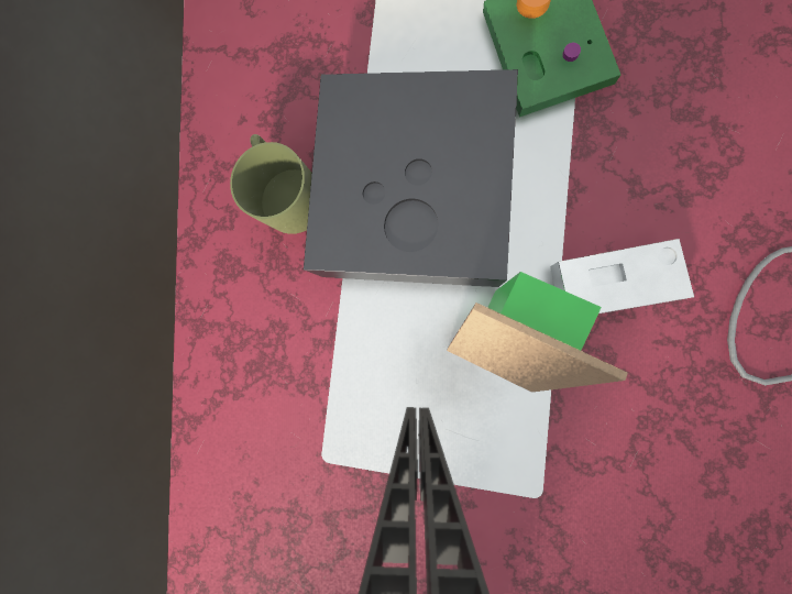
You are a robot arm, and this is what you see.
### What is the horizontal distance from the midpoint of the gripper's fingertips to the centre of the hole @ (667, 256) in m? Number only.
0.250

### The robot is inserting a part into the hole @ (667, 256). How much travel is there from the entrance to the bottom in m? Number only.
0.003

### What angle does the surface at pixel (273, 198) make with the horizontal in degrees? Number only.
0

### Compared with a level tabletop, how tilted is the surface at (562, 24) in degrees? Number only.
0

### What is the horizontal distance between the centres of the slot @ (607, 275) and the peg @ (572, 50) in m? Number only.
0.249

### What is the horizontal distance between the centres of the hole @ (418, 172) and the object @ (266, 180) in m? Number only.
0.160

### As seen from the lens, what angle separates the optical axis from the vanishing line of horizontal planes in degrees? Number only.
81

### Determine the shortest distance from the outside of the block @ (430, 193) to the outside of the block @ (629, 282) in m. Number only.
0.054

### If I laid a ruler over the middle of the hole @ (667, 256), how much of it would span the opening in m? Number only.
0.018

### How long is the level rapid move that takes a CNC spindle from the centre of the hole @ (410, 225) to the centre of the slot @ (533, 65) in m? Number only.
0.232

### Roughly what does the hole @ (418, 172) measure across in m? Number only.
0.028

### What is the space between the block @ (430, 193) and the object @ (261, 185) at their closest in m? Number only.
0.004

